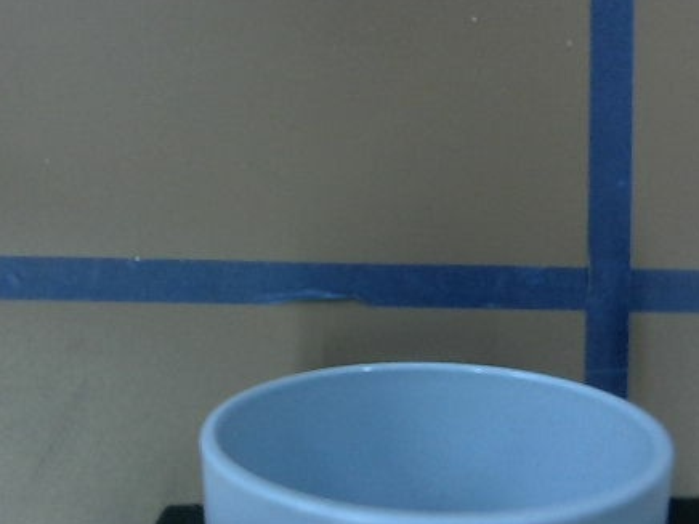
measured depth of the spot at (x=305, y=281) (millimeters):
167
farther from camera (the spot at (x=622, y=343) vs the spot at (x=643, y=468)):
spot at (x=622, y=343)
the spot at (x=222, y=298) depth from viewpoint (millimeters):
168
